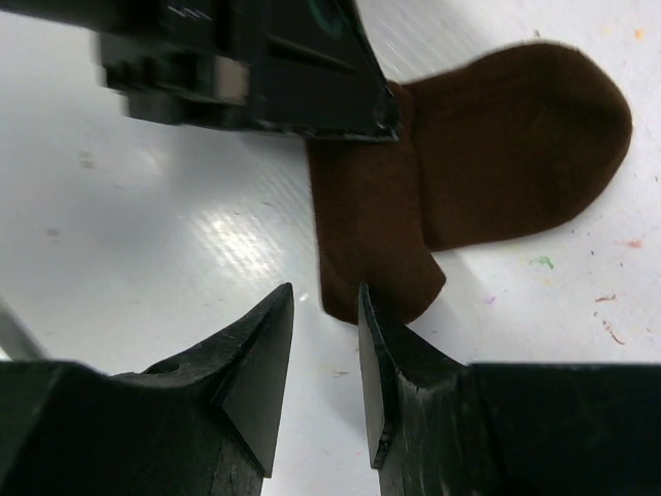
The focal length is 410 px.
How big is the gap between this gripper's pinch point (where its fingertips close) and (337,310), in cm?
3.9

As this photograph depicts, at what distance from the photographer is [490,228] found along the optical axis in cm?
18.0

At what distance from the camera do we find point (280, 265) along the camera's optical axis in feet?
0.639

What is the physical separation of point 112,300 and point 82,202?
0.052 meters

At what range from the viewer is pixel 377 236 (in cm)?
15.9

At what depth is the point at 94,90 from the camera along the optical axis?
20.2cm

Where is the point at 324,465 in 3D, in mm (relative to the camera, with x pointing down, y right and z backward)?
(106, -7, -194)

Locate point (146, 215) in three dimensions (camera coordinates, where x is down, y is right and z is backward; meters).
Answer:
(-0.015, -0.096, -0.201)

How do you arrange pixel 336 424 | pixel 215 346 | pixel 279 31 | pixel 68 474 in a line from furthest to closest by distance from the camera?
pixel 336 424, pixel 279 31, pixel 215 346, pixel 68 474

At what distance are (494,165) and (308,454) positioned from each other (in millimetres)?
159

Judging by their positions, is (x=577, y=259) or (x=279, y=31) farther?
(x=577, y=259)

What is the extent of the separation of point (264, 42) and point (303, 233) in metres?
0.096

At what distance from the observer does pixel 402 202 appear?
165mm

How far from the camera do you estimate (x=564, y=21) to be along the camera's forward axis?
18.1 centimetres

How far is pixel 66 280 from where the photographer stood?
0.205m

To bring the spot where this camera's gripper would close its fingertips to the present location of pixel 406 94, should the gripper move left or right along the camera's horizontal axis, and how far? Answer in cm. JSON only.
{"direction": "right", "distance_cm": 3.4}

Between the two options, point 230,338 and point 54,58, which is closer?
point 230,338

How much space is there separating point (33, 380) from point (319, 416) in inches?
6.94

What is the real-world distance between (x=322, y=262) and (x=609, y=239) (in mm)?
130

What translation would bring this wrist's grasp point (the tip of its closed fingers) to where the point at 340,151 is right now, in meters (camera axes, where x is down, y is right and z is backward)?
(-0.057, 0.006, -0.019)

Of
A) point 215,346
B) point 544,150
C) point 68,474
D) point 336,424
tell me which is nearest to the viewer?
point 68,474

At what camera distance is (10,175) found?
207 millimetres

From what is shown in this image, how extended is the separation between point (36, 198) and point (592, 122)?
26.2 cm

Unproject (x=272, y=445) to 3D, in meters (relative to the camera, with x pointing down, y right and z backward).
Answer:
(0.058, -0.019, -0.117)

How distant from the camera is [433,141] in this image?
6.96 inches

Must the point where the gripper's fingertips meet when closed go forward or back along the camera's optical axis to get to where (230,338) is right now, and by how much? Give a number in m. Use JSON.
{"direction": "back", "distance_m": 0.055}
